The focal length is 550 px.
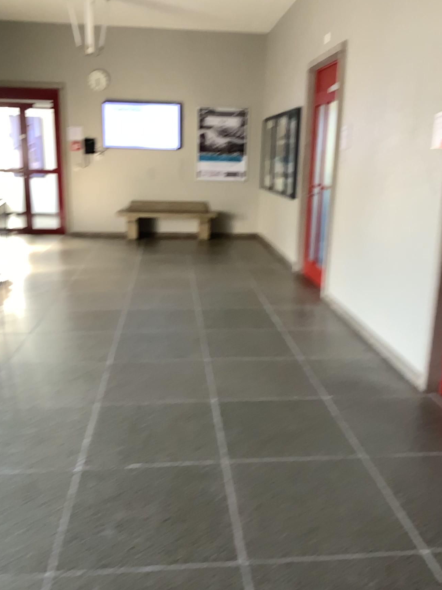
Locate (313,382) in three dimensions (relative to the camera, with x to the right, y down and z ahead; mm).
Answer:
(609, 576, 3617)

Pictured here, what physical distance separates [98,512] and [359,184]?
134 inches

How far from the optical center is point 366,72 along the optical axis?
4.43 metres

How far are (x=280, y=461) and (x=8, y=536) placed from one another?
4.05 ft

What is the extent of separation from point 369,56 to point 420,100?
3.62ft

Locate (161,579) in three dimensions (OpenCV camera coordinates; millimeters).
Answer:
(-205, 991, 1915)

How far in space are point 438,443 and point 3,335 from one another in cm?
328

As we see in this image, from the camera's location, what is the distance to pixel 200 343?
14.2 feet

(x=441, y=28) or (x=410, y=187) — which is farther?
(x=410, y=187)

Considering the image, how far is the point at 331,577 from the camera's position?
1.94 metres

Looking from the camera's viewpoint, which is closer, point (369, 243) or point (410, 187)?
point (410, 187)

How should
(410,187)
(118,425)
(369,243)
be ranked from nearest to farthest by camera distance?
(118,425)
(410,187)
(369,243)

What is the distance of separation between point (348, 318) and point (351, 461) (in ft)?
7.64

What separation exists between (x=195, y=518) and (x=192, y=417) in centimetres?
88

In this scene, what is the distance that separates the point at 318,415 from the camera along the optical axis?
314 cm

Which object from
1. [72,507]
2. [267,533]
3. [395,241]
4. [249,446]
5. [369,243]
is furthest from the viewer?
[369,243]

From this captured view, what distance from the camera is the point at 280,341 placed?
4.41m

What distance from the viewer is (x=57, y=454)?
106 inches

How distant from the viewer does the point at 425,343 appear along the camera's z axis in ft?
11.2

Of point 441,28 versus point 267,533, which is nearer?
point 267,533

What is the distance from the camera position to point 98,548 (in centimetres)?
206

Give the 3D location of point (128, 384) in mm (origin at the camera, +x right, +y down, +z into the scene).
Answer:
(-591, 577, 3531)

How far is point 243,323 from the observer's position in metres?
4.86
